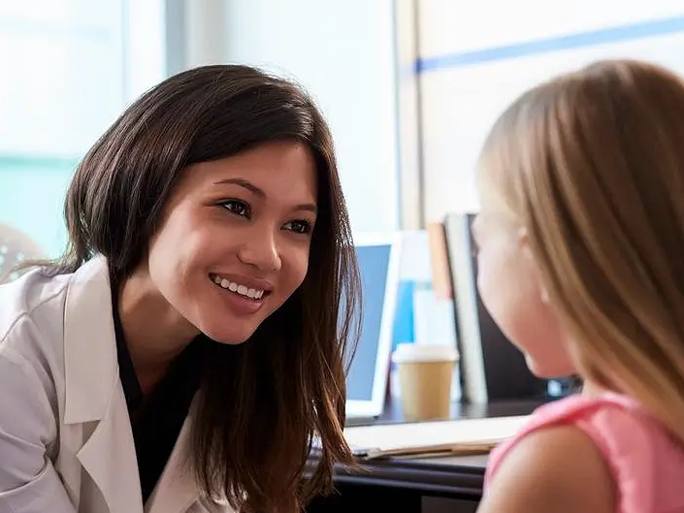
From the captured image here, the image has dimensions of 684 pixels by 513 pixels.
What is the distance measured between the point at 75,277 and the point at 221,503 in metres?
0.33

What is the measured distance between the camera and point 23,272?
6.16 ft

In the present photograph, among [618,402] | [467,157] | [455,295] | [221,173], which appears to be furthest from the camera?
[467,157]

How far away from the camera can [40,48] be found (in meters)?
3.04

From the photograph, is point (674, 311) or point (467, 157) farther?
point (467, 157)

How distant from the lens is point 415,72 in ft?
9.81

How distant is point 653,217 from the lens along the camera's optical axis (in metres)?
0.87

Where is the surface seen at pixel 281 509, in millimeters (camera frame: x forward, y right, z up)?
(1603, -72, -303)

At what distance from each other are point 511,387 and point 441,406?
25cm

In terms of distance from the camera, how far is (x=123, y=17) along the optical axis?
127 inches

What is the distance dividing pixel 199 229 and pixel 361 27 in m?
1.69

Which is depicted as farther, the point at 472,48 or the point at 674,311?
the point at 472,48

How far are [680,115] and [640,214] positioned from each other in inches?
3.0

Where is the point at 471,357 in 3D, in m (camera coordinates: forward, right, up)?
(2.26, 0.22, -0.17)

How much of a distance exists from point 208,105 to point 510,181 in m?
0.62

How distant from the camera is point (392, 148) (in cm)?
295

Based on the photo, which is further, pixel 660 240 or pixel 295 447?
pixel 295 447

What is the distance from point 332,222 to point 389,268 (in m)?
0.69

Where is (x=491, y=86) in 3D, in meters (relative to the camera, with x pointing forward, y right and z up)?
(2.82, 0.32, 0.36)

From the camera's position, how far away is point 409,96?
2.98 metres

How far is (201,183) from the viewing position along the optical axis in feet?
4.77

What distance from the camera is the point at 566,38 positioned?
2.69 m

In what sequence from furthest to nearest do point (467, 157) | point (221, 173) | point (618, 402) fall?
point (467, 157) > point (221, 173) > point (618, 402)
